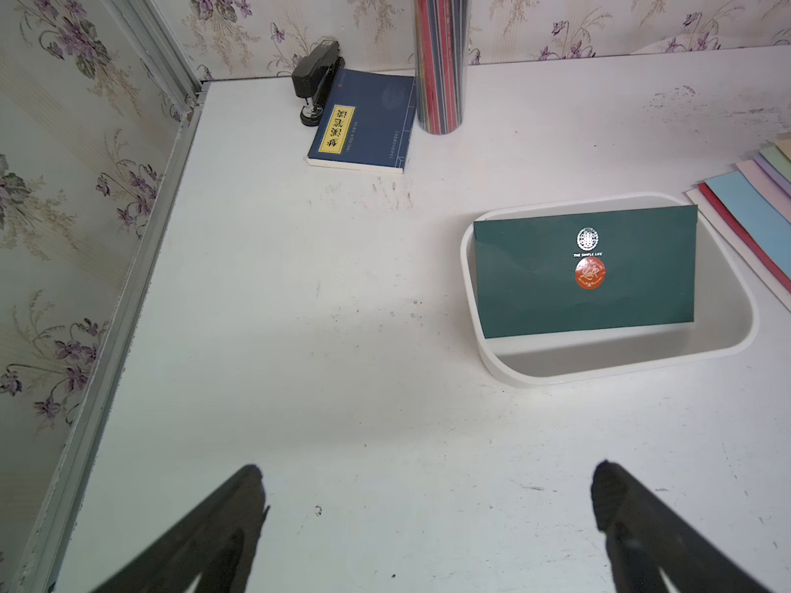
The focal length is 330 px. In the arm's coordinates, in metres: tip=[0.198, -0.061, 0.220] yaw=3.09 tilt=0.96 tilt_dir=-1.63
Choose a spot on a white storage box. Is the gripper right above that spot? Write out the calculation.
White storage box: pixel (528, 361)
Spot straight below the gripper: (433, 482)
Offset right in the picture ≈ 0.092 m
Offset up in the picture ≈ 0.097 m
Picture right, in the arm's axes = (cos(yaw), sin(yaw)) = (cos(3.09), sin(3.09)) = (-0.999, 0.052)
Picture up, in the arm's axes = (-sin(yaw), cos(yaw)) = (-0.052, -0.999)
Move = offset right × picture right + offset up × picture up = 0.092 × (-0.999, 0.052) + 0.097 × (-0.052, -0.999) = (-0.097, -0.092) m
New position = tip + move = (0.198, -0.061) + (-0.097, -0.092) = (0.101, -0.153) m
Length of the move = √((-0.097)² + (-0.092)²) = 0.134 m
Lined up (within 0.02 m)? 0.134 ≥ 0.02, so no
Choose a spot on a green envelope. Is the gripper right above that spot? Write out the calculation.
Green envelope: pixel (600, 270)
Spot straight below the gripper: (433, 482)
Offset right in the picture ≈ 0.153 m
Offset up in the picture ≈ 0.159 m
Picture right, in the arm's axes = (cos(yaw), sin(yaw)) = (cos(3.09), sin(3.09)) = (-0.999, 0.052)
Picture up, in the arm's axes = (-sin(yaw), cos(yaw)) = (-0.052, -0.999)
Move = offset right × picture right + offset up × picture up = 0.153 × (-0.999, 0.052) + 0.159 × (-0.052, -0.999) = (-0.161, -0.151) m
New position = tip + move = (0.198, -0.061) + (-0.161, -0.151) = (0.037, -0.212) m
Length of the move = √((-0.161)² + (-0.151)²) = 0.221 m
Lined up (within 0.02 m)? 0.221 ≥ 0.02, so no
